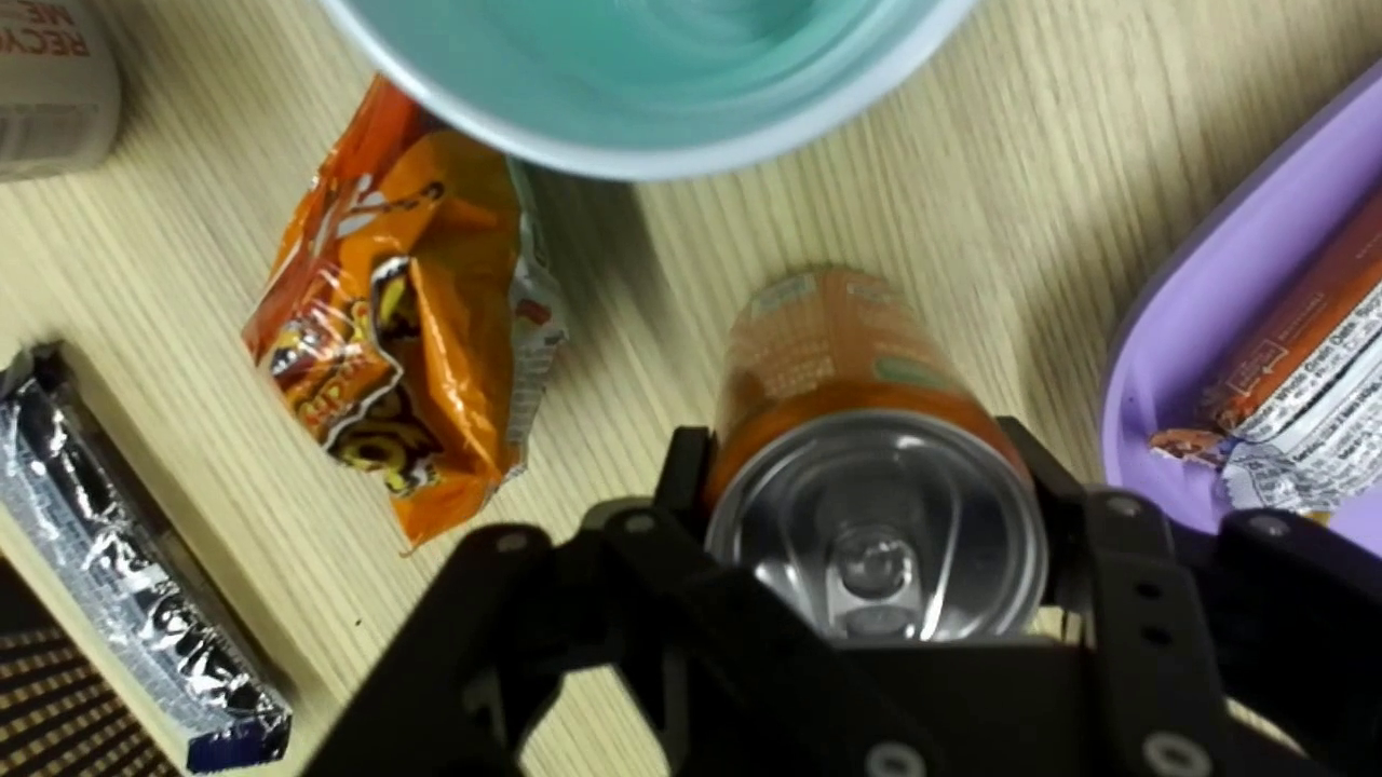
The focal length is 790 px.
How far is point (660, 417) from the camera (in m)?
0.238
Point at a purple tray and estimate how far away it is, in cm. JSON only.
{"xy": [1231, 271], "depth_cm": 20.2}
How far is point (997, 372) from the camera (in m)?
0.221
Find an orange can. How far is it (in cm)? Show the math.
Position in the image: (870, 498)
Edge pixels: (716, 454), (1017, 454)
Size in the image = 1017 - 716 = 301 px
Real size ~ 5.0 cm
Distance = focal length * real size / size in the image = 790 * 5.0 / 301 = 13.1 cm
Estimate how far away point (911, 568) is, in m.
0.131
